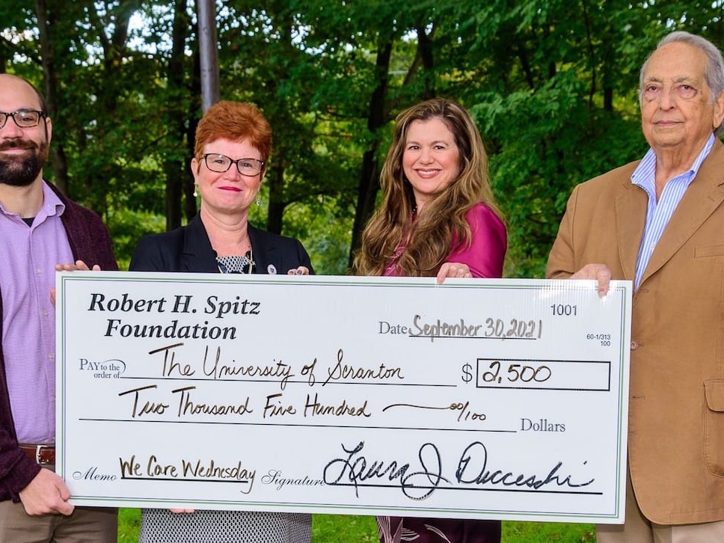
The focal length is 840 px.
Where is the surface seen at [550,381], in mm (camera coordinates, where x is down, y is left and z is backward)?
(383, -654, -2914)

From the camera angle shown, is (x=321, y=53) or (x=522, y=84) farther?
(x=321, y=53)

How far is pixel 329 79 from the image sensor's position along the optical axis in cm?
1265

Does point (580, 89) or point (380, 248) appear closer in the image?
point (380, 248)

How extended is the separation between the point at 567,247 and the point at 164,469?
1.72 meters

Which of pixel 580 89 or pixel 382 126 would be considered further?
pixel 382 126

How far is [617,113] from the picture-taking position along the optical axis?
10375 millimetres

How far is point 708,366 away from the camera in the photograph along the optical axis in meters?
2.81

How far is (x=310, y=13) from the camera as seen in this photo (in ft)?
39.0

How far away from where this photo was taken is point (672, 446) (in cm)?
287

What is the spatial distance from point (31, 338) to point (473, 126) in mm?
1902

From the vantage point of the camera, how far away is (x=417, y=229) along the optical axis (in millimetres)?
3366

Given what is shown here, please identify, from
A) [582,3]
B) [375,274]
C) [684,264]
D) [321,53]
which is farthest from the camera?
[321,53]

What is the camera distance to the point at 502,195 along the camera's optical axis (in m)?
10.1

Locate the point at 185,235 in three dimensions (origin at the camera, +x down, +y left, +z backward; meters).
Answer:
(-0.14, 0.68, -3.22)

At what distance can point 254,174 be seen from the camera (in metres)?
3.18

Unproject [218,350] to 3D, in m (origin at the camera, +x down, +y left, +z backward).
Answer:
(0.28, 0.51, -3.02)

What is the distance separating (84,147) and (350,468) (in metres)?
12.7

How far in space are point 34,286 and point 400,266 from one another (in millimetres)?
1360

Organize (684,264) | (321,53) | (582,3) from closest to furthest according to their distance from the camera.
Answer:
(684,264)
(582,3)
(321,53)

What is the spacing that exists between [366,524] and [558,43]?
20.0 feet

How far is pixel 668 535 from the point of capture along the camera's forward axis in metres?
2.95

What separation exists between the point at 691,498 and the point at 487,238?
1.18m
